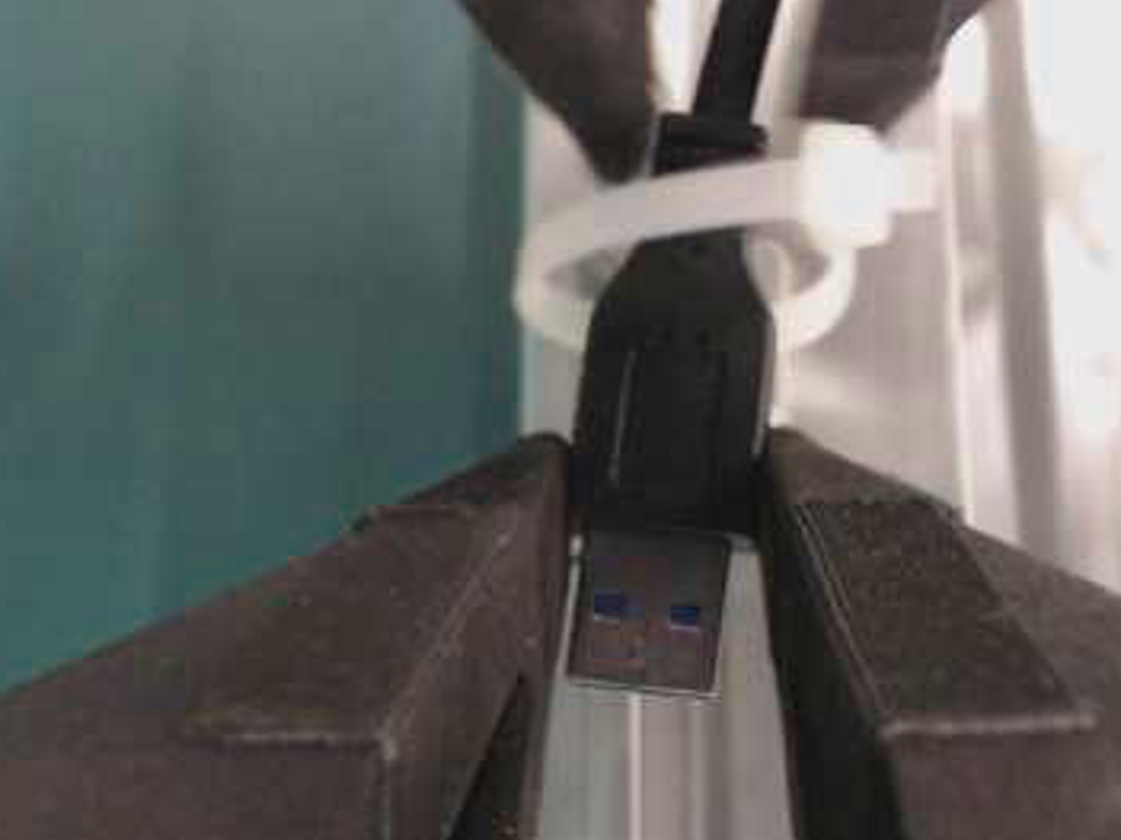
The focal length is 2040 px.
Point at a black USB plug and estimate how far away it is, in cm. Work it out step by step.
Position in the image: (678, 346)
Opposite edges: (644, 689), (690, 234)
Size in the image = sqrt((690 - 644)^2 + (689 - 234)^2) = 457 px
Physical size: about 3.7 cm
Distance = focal length * physical size / size in the image = 2040 * 3.7 / 457 = 16.5 cm
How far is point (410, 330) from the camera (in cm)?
21.7
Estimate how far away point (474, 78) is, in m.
0.227
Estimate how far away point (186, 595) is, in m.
0.210
